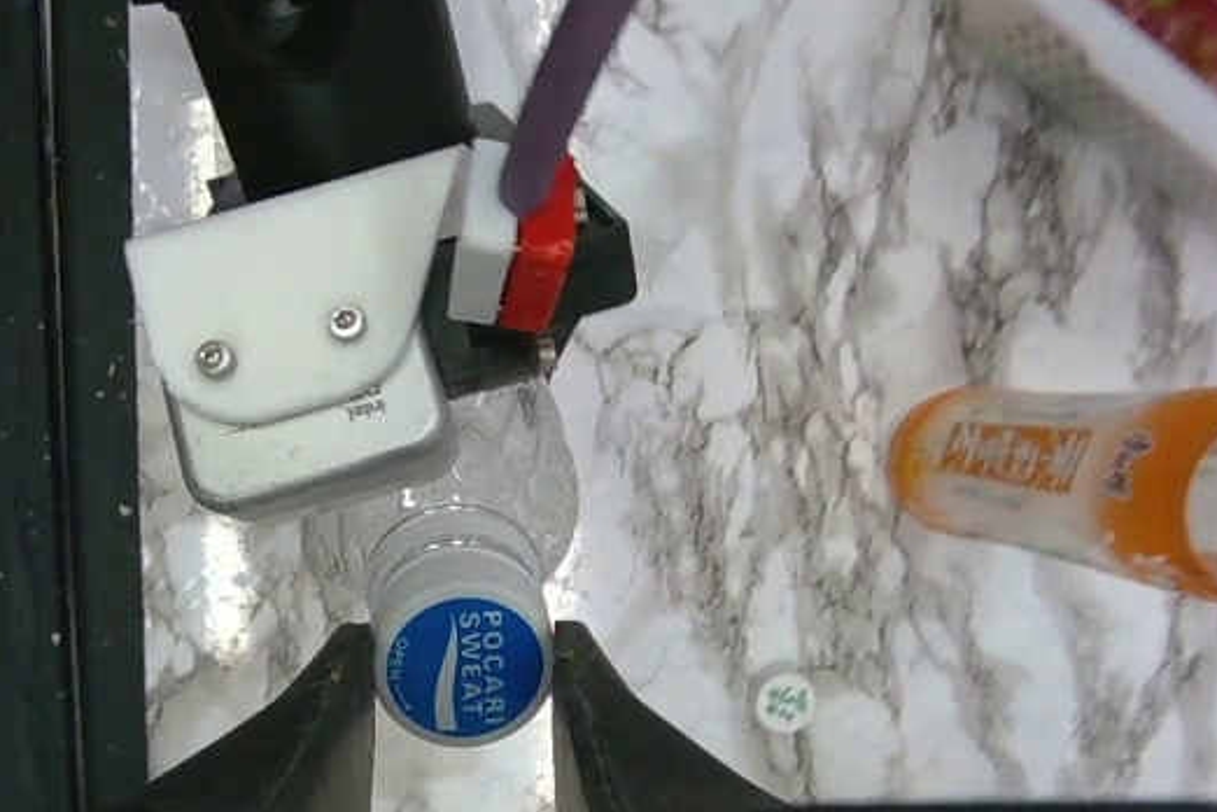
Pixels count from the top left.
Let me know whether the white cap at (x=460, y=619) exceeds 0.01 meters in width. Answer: Yep
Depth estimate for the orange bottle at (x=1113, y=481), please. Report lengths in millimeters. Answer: 269 millimeters
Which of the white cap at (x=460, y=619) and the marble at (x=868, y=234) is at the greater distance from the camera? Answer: The marble
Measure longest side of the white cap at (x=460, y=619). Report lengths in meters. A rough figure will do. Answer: 0.04 meters
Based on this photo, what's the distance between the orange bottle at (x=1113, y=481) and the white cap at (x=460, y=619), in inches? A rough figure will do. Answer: 9 inches
